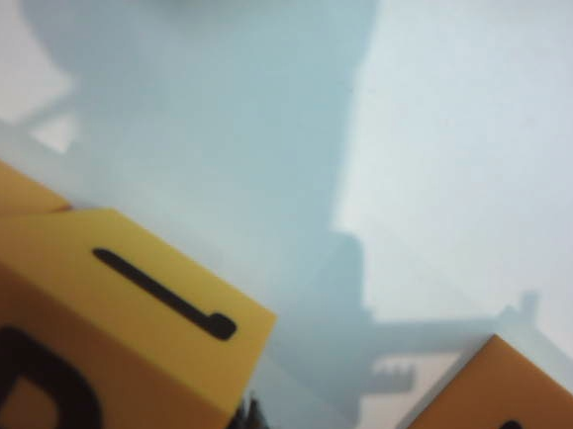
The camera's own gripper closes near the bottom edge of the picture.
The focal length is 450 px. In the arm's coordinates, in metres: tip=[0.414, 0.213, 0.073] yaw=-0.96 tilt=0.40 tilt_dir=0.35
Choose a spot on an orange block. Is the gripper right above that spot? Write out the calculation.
Orange block: pixel (502, 419)
Where the gripper would land: (245, 341)
Gap right in the picture ≈ 0.067 m
Gap up in the picture ≈ -0.013 m
Picture right, in the arm's axes = (cos(yaw), sin(yaw)) = (cos(-0.96), sin(-0.96)) = (0.574, -0.819)
Picture up, in the arm's axes = (-sin(yaw), cos(yaw)) = (0.819, 0.574)
Move = gap right × picture right + gap up × picture up = 0.067 × (0.574, -0.819) + (-0.013) × (0.819, 0.574) = (0.028, -0.062) m
New position = tip + move = (0.414, 0.213) + (0.028, -0.062) = (0.442, 0.151) m
Distance to move = √(0.028² + (-0.062)²) = 0.068 m
Lined up (within 0.02 m)? 0.068 ≥ 0.02, so no
